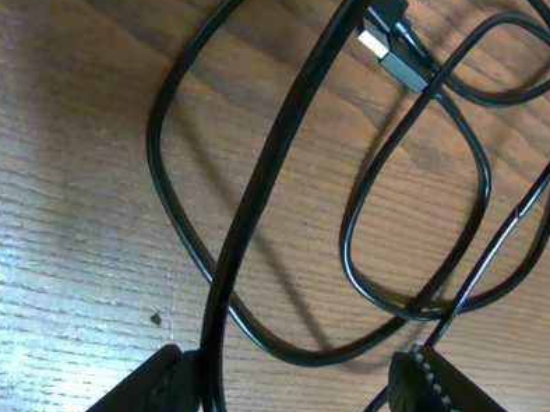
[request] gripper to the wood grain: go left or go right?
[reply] left
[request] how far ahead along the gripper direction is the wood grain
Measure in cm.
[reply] about 4.5 cm
